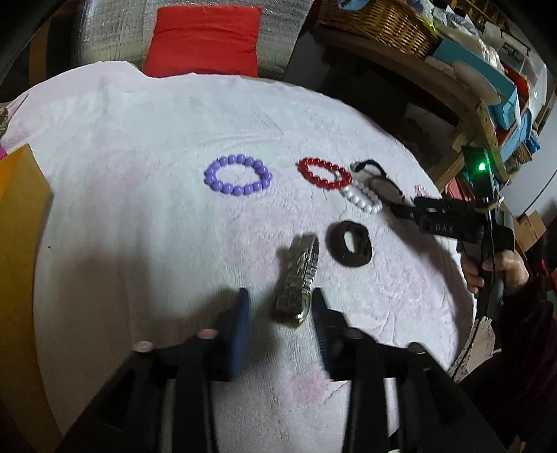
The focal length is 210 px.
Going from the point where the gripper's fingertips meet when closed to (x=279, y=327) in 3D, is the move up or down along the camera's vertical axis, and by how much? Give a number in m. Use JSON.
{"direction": "down", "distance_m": 0.023}

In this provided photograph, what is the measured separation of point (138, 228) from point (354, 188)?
23.8 cm

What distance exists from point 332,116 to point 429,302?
39.9 cm

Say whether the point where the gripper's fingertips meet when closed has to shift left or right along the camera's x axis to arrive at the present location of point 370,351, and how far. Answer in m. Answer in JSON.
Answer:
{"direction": "right", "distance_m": 0.034}

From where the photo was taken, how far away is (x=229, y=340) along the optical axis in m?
0.075

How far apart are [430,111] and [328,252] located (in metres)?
0.816

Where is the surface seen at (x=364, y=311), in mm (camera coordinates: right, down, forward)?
(70, 58, 156)

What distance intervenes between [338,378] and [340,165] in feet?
0.865

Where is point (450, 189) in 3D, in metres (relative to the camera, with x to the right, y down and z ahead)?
(0.807, -0.232, 0.738)

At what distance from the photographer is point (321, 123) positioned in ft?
1.143

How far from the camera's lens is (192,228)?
0.153 metres

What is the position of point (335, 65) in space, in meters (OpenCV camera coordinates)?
(0.290, -0.878, 0.790)

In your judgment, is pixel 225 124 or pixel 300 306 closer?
pixel 300 306

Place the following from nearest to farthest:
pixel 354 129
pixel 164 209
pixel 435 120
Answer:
pixel 164 209 → pixel 354 129 → pixel 435 120

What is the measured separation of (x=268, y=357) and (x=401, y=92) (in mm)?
995

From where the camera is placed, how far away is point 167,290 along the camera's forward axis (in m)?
0.123

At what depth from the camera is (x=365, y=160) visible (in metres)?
0.299

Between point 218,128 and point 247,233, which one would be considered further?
point 218,128

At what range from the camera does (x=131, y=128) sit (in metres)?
0.206

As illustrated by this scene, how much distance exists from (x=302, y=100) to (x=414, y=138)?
1.756 feet

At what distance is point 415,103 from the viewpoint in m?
0.589

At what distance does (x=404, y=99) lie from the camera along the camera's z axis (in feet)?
2.041

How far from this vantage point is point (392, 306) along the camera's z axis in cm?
16.6

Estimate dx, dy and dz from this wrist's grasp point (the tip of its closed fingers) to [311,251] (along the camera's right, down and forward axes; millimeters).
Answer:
(25, -25, 30)

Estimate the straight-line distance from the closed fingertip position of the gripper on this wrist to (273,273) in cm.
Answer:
2.4

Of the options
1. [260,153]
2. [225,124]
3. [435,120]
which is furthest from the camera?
[435,120]

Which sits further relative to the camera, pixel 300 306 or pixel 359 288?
pixel 359 288
